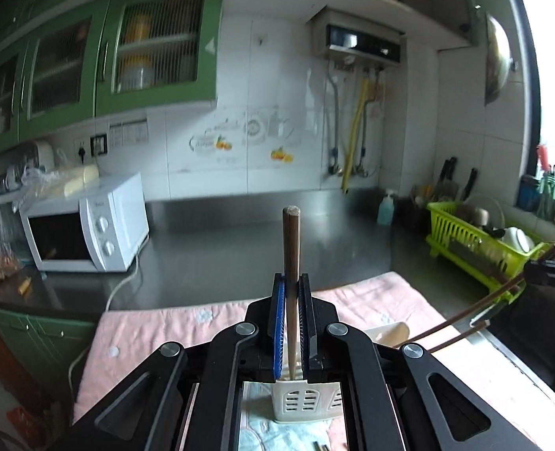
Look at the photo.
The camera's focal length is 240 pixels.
Estimate the camera's range to the chopstick at (291, 276).
=> 11.2 cm
How long would a straight line from the spot at (268, 253) to the spot at (116, 372) be?
=> 57.9 cm
When you look at this photo, can you tell me which of the two, the spot at (395, 287) or the spot at (296, 46), is positioned farther away from the camera that took it?
=> the spot at (296, 46)
In this image, which is closer: the spot at (430, 184) or the spot at (207, 94)?
=> the spot at (207, 94)
how far away is the spot at (444, 148) from the camera in this shot
=> 91.8 cm
Could you estimate how far the spot at (116, 372) is from the camera?
=> 31.9 cm
